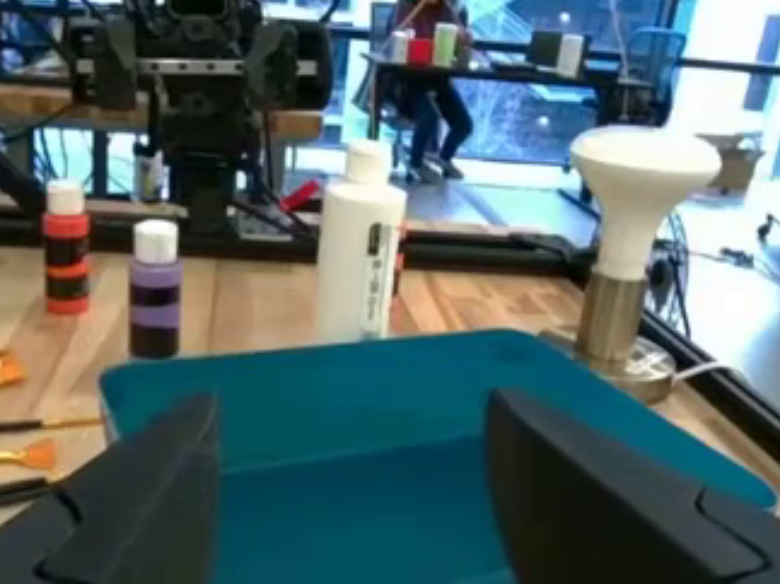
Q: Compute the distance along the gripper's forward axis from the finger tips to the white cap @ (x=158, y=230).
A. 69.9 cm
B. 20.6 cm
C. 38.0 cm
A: C
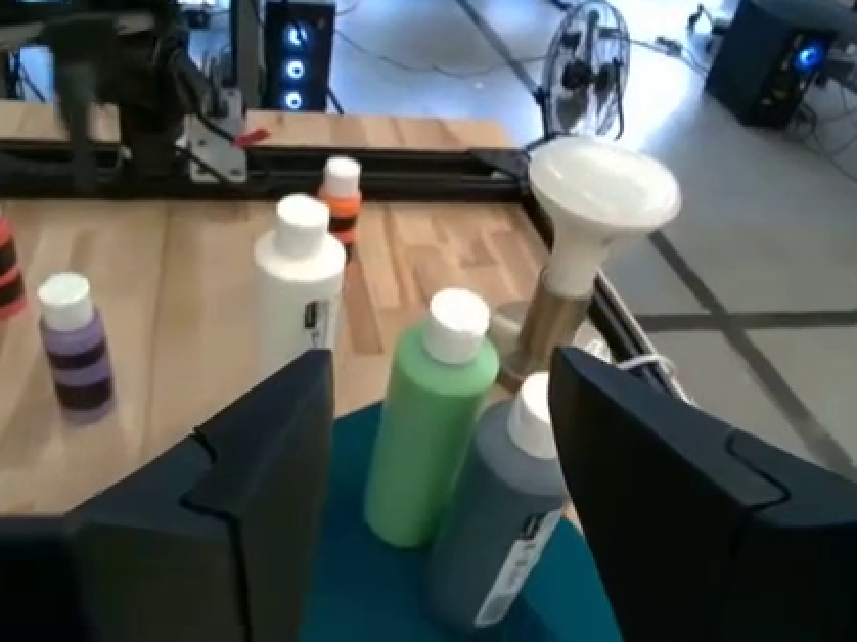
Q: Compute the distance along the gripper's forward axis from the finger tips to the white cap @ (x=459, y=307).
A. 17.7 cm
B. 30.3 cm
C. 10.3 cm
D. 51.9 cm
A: A
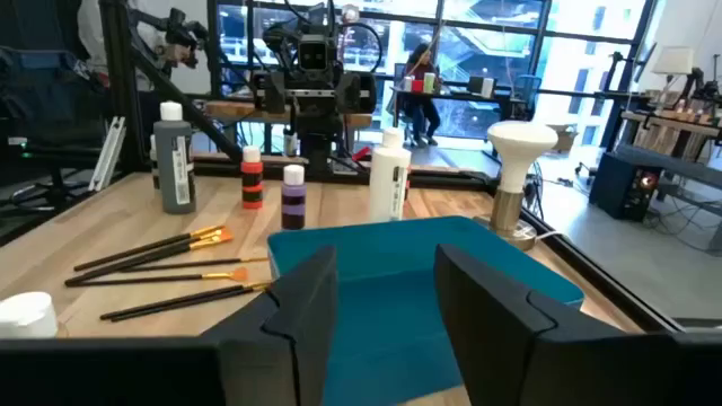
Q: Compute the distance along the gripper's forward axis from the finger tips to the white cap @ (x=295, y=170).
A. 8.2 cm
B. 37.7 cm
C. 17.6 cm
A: B
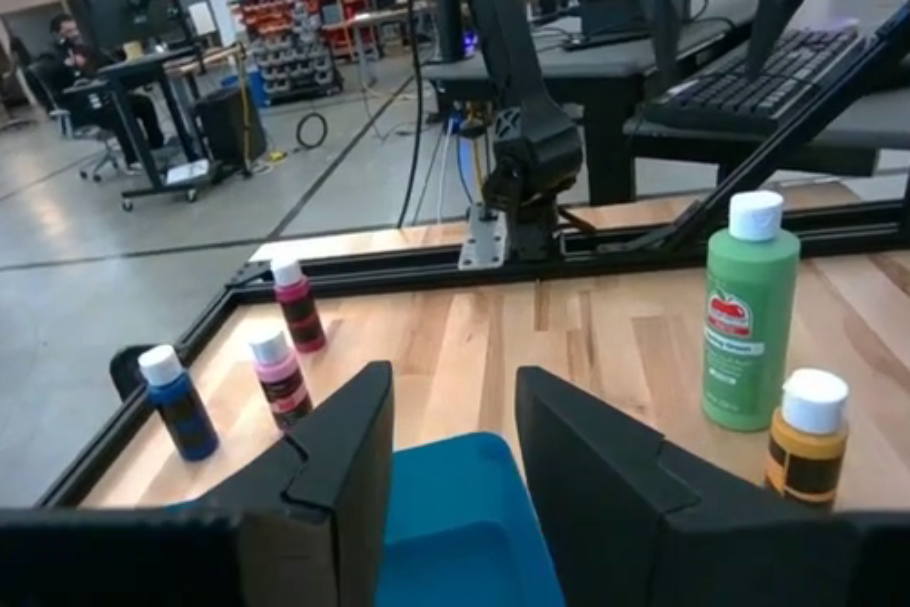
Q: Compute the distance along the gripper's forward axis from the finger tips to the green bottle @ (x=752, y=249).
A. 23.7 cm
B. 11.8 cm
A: A
